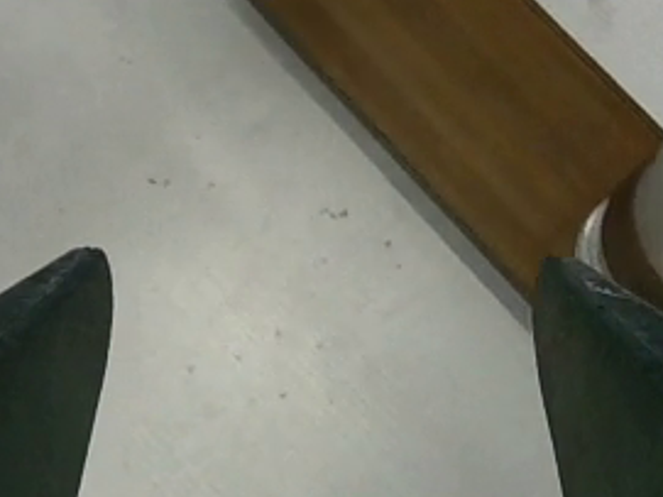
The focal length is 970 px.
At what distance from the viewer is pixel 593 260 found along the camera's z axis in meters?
0.395

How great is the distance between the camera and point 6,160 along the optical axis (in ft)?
1.371

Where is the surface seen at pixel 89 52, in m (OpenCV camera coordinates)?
(-0.111, -0.089, 0.434)

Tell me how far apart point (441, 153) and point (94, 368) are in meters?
0.287

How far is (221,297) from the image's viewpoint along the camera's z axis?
0.414 meters

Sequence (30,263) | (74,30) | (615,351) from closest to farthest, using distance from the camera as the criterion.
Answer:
(615,351) < (30,263) < (74,30)

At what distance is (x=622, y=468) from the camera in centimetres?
10.9

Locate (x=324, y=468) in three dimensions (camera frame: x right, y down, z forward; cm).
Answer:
(-0.3, 8.9, 40.2)

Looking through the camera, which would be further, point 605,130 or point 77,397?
point 605,130

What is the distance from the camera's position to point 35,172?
0.418 m

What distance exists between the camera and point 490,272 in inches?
16.92

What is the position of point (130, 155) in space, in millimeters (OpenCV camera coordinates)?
(-89, -41, 425)

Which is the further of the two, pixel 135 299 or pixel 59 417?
pixel 135 299

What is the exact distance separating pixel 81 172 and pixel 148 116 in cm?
3.8

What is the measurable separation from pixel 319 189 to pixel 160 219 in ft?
0.233

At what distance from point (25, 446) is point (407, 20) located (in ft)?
1.135

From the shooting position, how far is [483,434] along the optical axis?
16.23 inches

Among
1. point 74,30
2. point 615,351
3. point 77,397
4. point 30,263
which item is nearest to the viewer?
point 615,351

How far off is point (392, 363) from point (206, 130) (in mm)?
131

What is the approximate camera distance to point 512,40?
431 millimetres

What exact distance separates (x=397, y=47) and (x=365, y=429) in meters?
0.165

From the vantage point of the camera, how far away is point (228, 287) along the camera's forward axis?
0.415 meters

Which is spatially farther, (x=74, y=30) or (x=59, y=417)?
(x=74, y=30)
